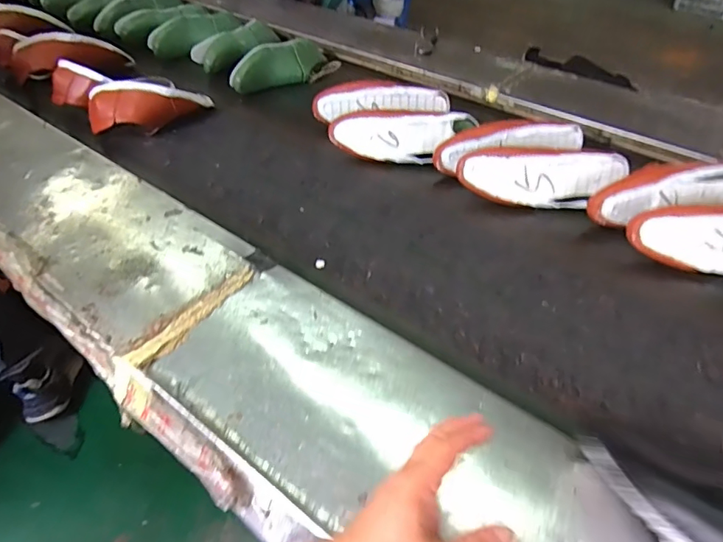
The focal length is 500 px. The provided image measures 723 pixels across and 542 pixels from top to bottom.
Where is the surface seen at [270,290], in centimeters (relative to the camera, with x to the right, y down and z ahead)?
(-12.0, 2.6, 65.2)

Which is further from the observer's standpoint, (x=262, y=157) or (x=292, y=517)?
(x=262, y=157)

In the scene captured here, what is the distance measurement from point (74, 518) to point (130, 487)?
5.83 inches

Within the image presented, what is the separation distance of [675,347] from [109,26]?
1.59m

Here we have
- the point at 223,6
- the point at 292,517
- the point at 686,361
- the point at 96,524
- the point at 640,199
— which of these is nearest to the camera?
the point at 292,517

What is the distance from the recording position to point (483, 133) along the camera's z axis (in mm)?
893

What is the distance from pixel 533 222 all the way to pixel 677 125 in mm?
428

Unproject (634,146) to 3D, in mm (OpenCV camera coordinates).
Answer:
(536, -243, 971)

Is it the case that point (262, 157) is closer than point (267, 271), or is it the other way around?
point (267, 271)

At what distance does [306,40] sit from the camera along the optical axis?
50.60 inches

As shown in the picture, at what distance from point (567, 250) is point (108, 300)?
67.6 centimetres

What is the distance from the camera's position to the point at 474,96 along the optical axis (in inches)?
44.25

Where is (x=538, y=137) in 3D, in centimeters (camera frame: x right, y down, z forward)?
(32.1, -24.3, 89.9)

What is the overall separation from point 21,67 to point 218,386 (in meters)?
1.02

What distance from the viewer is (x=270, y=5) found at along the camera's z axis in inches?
66.22

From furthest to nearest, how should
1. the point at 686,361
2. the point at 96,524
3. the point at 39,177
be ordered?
the point at 96,524
the point at 39,177
the point at 686,361

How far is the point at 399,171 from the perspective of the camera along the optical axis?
3.105 ft

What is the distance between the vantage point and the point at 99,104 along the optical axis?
3.204 feet

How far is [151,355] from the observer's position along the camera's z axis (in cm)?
58.0

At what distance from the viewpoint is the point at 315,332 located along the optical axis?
0.60 m

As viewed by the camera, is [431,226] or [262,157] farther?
[262,157]

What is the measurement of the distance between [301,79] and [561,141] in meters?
0.65

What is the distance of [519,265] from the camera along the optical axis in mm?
736
